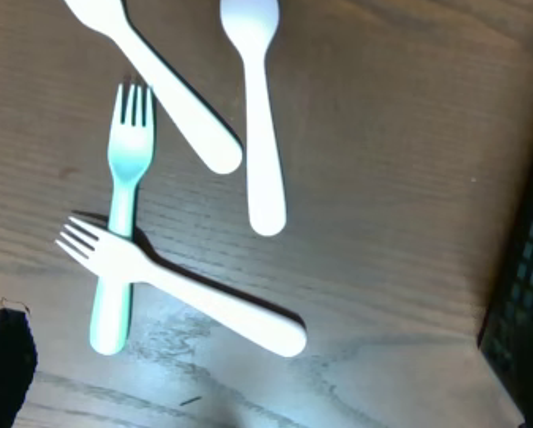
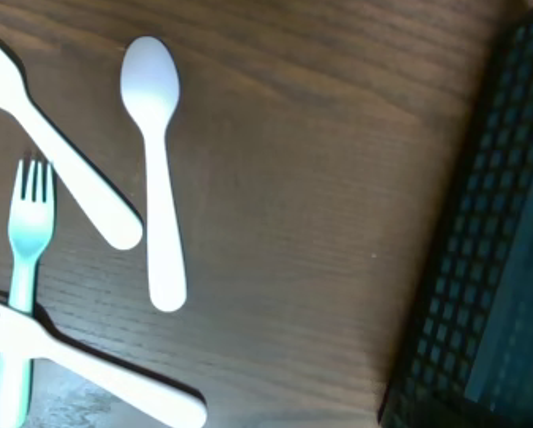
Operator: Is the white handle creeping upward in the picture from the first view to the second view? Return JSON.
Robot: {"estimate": "no"}
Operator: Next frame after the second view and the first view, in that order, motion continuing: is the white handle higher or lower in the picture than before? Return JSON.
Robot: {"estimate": "higher"}
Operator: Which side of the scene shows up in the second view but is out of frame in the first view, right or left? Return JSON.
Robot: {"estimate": "right"}
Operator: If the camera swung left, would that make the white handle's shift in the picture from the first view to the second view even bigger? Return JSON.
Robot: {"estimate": "no"}
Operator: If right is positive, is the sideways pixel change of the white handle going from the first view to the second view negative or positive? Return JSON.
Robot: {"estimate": "negative"}
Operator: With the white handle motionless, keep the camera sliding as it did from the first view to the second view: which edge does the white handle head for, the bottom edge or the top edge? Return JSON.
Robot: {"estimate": "the bottom edge"}
